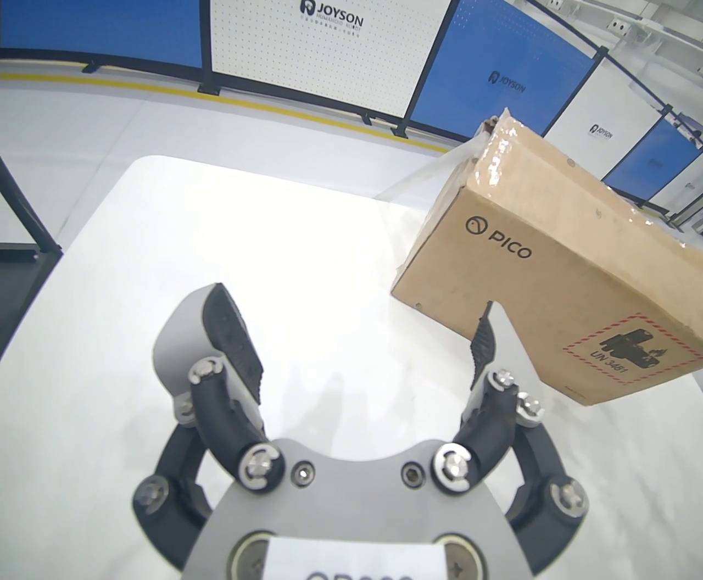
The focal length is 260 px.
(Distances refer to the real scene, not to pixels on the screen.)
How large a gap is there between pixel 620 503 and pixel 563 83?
314.0cm

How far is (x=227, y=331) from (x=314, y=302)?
201mm

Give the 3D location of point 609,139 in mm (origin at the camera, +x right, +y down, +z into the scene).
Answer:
(2738, -1643, 2599)

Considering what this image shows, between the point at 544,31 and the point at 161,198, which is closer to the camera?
the point at 161,198

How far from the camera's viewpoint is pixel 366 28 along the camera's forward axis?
164.0 cm

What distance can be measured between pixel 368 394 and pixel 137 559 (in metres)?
0.20

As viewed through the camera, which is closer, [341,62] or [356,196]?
[356,196]

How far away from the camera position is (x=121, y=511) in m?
0.16

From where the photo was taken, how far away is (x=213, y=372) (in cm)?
8.1

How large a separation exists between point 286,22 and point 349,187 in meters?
1.15

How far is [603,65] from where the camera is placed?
77.84 inches

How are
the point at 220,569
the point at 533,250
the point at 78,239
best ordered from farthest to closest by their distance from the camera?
the point at 78,239 → the point at 533,250 → the point at 220,569

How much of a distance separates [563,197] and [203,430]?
1.013ft

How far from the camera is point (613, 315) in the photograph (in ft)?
0.76

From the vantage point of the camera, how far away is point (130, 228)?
0.28 m

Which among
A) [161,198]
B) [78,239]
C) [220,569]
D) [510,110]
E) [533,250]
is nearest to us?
[220,569]

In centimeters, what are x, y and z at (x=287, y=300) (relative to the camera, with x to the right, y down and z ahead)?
(-7.9, 1.1, 29.6)

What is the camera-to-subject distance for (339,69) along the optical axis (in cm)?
181.0

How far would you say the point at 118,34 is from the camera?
138.8 cm

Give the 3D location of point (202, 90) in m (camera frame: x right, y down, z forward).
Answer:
(-1.059, -1.365, 1.700)

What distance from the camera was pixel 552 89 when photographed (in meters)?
2.14

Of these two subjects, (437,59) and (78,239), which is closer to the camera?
(78,239)

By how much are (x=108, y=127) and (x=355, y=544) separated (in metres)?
1.95
